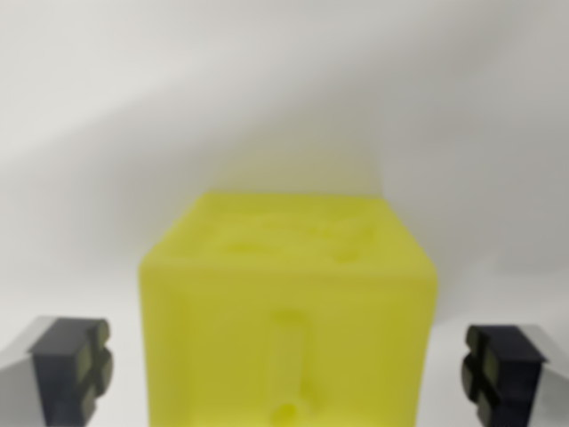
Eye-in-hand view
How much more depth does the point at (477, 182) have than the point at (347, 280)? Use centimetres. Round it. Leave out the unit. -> 4
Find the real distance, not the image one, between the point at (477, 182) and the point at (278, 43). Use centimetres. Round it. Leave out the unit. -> 7
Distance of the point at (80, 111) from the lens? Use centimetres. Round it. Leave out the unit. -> 13
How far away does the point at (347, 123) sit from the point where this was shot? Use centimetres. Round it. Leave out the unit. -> 13
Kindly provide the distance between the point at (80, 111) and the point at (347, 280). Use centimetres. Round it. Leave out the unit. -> 9
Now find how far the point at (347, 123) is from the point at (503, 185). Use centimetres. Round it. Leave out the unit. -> 5
